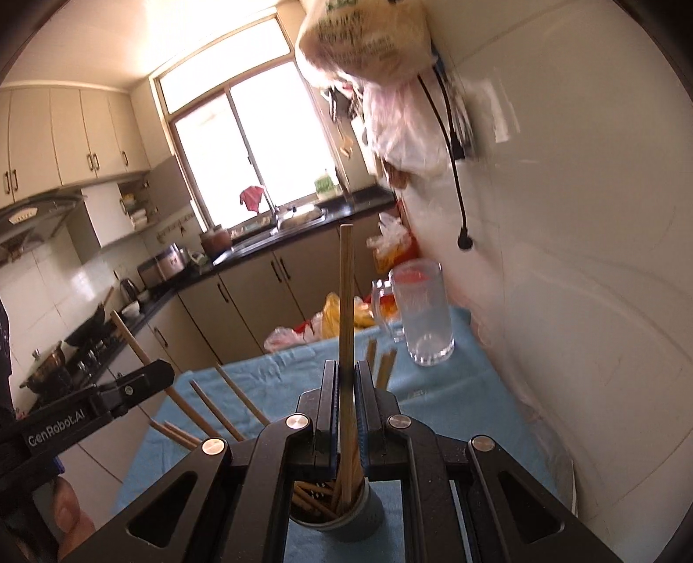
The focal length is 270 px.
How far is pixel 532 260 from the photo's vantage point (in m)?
0.348

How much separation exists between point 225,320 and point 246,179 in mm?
1059

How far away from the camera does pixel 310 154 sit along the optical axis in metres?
1.786

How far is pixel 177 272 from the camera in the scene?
1.504 m

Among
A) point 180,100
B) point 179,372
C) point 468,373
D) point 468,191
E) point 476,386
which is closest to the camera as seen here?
point 476,386

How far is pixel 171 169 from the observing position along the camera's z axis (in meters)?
1.658

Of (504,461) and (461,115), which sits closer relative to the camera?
(504,461)

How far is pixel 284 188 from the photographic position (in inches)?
74.01

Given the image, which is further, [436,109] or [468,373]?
[436,109]

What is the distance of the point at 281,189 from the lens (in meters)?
1.883

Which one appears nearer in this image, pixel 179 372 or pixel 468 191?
pixel 468 191

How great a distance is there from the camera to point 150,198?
1.709 m

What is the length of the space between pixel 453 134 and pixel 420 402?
462mm

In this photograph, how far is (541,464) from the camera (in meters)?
0.190

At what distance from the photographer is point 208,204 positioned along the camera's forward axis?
6.225ft

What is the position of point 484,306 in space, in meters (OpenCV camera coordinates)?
(0.345, 0.059, 0.611)

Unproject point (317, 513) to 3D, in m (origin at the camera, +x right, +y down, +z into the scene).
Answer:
(-0.024, 0.195, 0.164)

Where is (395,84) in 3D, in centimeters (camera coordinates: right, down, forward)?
(9.0, -36.4, 39.1)

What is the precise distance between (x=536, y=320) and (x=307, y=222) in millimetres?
1316

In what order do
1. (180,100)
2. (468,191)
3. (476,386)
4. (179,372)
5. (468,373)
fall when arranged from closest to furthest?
(476,386) → (468,373) → (468,191) → (179,372) → (180,100)

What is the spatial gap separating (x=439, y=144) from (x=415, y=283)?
0.324 metres

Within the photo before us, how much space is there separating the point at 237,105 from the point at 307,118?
22.38 inches

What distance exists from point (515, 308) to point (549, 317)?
0.115 metres
